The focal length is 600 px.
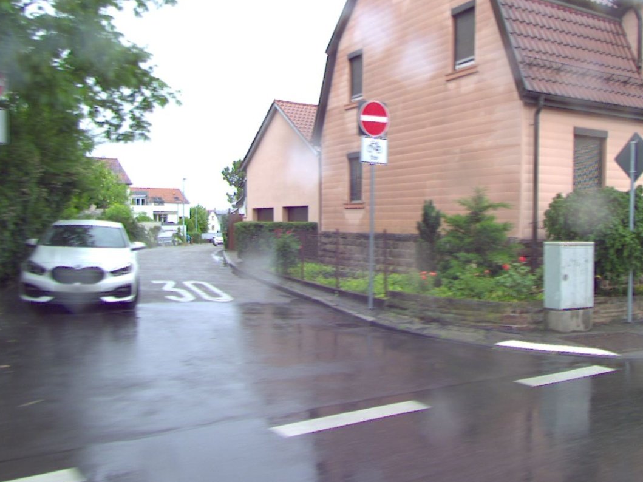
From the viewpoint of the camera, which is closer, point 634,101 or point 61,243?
point 61,243

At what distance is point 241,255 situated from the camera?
20.2 metres

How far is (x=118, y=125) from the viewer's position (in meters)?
11.0

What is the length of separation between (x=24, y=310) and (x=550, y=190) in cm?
1015

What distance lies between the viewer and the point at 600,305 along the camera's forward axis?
1002cm

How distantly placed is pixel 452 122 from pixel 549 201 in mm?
3548

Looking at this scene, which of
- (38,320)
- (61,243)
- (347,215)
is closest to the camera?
(38,320)

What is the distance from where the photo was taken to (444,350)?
949 centimetres

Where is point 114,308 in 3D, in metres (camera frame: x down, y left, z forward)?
(1.04, 3.35, 9.67)

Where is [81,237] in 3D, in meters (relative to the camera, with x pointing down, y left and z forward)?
(-0.06, 3.72, 9.28)

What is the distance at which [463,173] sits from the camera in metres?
13.4

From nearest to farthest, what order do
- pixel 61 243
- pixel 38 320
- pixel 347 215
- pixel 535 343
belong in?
1. pixel 535 343
2. pixel 38 320
3. pixel 61 243
4. pixel 347 215

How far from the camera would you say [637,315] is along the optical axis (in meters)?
10.4

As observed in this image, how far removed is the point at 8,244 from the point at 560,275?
31.1 feet

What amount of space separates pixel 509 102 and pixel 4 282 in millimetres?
10786

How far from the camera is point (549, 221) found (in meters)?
11.2

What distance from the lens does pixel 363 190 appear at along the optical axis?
16.9m

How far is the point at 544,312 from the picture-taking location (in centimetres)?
916

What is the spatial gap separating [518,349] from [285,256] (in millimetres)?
7923

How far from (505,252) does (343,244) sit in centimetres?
785

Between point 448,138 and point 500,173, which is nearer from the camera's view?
point 500,173

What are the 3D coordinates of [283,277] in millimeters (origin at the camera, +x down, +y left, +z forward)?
(838, 906, 14466)

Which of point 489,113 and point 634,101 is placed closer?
point 489,113
